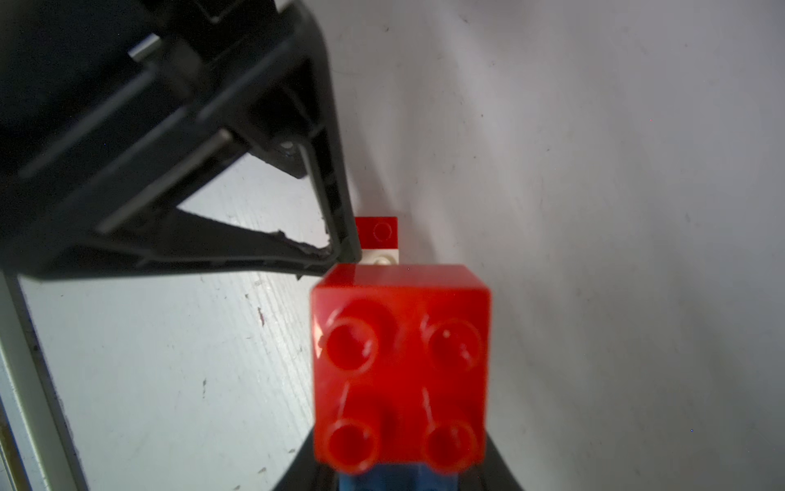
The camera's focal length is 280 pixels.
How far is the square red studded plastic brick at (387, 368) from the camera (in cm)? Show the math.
True span ≈ 3.6 cm
Opposite edges: (314, 368), (487, 368)
Span in pixels = 487 - 314 = 173 px
Distance = focal length · true span / span in pixels = 280 · 3.6 / 173 = 5.8 cm
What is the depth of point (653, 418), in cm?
15.6
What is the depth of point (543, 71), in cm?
16.0
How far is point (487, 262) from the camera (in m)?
0.156
